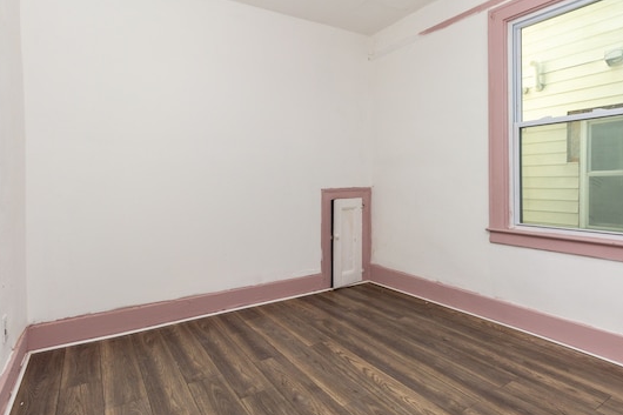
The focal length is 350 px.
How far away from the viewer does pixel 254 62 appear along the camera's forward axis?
3.16 meters

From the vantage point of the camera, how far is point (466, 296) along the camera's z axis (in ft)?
9.45

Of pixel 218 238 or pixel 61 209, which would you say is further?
pixel 218 238

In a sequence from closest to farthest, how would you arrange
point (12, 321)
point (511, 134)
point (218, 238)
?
point (12, 321) → point (511, 134) → point (218, 238)

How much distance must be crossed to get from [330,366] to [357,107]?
2622mm

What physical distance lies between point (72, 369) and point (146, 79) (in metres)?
2.01

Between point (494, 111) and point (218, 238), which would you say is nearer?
point (494, 111)

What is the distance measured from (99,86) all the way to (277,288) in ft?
7.12

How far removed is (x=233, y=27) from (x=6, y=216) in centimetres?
215

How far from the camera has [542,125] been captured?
2416 mm

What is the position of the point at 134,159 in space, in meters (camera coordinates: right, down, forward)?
(-1.32, -0.37, 2.73)

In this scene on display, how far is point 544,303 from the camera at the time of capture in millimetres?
2393

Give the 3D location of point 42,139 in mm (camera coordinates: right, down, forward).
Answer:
(-1792, -462, 2458)

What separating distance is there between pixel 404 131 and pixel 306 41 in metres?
1.31

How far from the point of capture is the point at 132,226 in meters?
2.75

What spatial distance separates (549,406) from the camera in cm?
169

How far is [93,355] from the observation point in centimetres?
240

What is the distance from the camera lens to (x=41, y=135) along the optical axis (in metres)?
2.45

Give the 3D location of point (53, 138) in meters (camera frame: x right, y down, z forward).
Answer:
(-1.74, -0.48, 2.49)

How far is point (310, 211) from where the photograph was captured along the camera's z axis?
353 centimetres

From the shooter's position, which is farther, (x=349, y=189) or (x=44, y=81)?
(x=349, y=189)

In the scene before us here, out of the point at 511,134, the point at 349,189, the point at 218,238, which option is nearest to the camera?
the point at 511,134

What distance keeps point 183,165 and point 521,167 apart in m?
2.63
